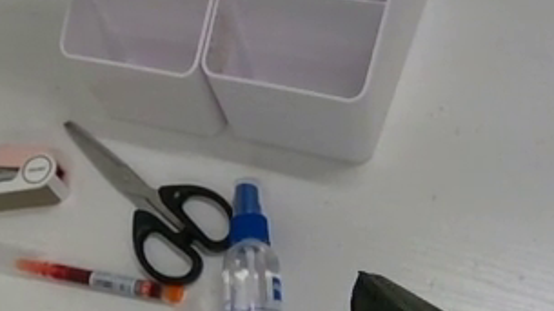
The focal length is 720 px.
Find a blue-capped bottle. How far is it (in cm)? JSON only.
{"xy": [251, 280], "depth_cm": 38.4}
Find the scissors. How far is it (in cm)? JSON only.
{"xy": [162, 217], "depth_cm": 44.9}
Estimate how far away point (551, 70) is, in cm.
42.1
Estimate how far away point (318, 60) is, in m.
0.427
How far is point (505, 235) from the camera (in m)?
0.386
